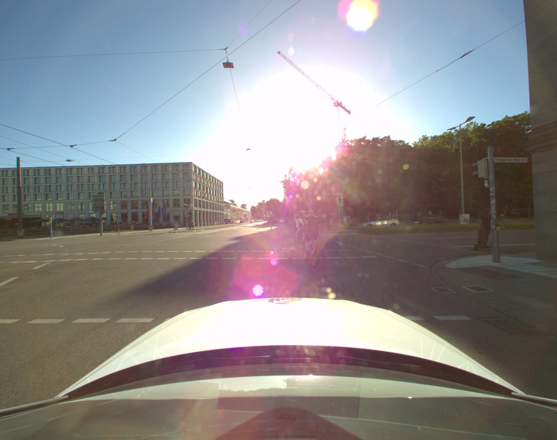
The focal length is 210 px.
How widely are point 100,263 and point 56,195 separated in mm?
100618

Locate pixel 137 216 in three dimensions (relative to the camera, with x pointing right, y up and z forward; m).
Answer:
(-51.60, 0.92, 74.23)

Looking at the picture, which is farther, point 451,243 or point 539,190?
point 451,243

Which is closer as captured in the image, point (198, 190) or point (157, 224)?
point (157, 224)

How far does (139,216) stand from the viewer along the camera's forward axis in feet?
243

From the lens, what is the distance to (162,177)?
7456 centimetres

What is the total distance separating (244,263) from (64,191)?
102m

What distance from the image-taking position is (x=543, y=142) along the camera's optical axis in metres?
5.83

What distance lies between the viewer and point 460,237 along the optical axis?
12.6m

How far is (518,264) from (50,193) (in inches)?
4456

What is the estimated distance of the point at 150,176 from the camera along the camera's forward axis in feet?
244

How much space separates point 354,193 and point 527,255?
28.0 meters

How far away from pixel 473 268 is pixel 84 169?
341 feet

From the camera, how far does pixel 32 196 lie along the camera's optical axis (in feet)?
244

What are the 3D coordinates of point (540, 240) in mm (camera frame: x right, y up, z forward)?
(7510, -625, 6056)

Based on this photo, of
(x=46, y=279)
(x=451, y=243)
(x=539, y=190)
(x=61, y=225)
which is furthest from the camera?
(x=61, y=225)

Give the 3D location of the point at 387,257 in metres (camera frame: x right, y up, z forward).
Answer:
(3.98, -1.45, 7.85)

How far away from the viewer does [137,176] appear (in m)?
74.1

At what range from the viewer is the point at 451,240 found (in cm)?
1166

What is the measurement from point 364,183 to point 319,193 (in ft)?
24.8

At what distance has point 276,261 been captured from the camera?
7542mm

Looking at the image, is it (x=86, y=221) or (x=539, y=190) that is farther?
(x=86, y=221)

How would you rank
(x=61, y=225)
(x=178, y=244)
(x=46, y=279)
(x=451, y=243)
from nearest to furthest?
(x=46, y=279), (x=451, y=243), (x=178, y=244), (x=61, y=225)
